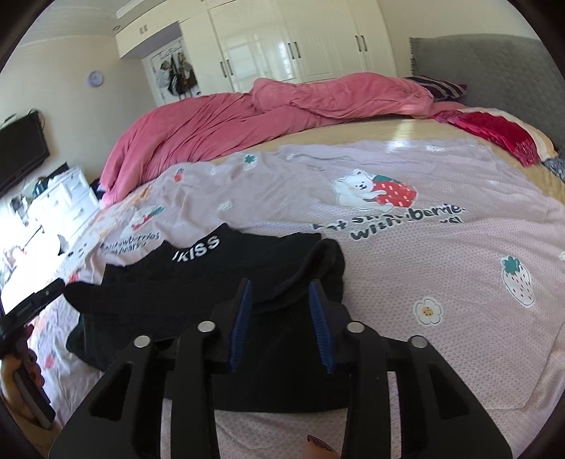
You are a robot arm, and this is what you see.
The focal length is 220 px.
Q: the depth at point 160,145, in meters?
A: Around 0.859 meters.
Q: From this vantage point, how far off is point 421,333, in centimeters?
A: Depth: 15.5 centimeters.
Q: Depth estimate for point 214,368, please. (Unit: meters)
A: Its depth is about 0.062 meters.
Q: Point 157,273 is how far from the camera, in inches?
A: 12.5 inches or so.
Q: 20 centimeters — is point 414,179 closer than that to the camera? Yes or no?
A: no
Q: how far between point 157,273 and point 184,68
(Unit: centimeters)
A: Somewhere around 332.7 centimeters.
